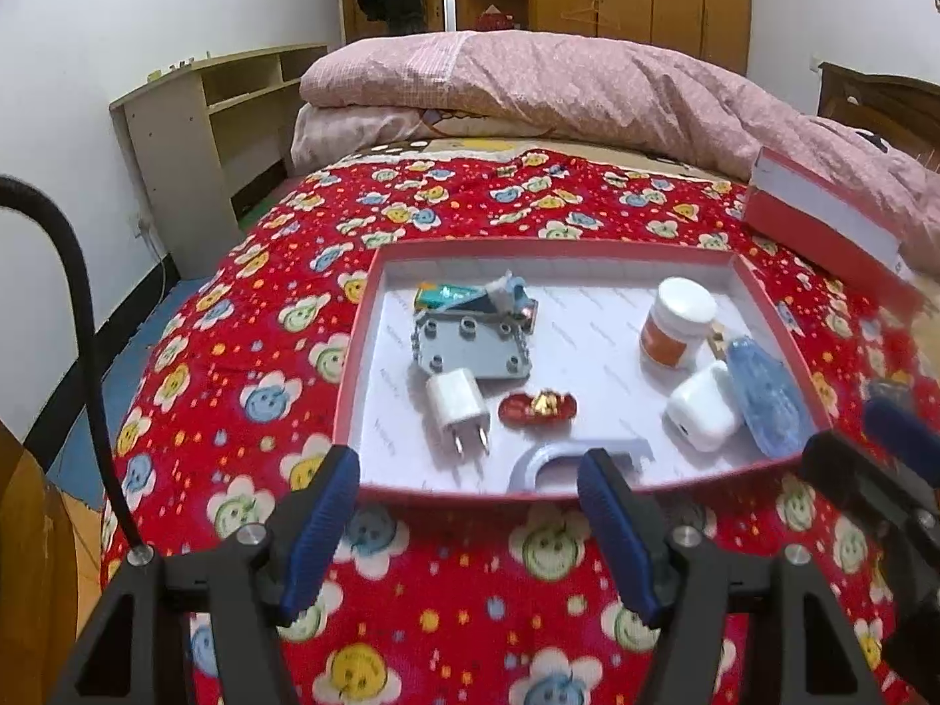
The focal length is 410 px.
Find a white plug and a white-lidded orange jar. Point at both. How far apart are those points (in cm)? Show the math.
White plug: at (455, 396), depth: about 19.7 cm
White-lidded orange jar: at (680, 317), depth: about 20.8 cm
Offset across the image: about 13.3 cm
Depth offset = 20.8 - 19.7 = 1.1 cm
Distance = sqrt(offset across the image^2 + depth offset^2) = sqrt(13.3^2 + 1.1^2) = 13.3 cm
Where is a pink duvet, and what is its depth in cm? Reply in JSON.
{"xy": [610, 92], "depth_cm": 60.8}
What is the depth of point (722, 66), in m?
2.02
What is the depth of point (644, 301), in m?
0.28
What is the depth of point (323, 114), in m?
0.69
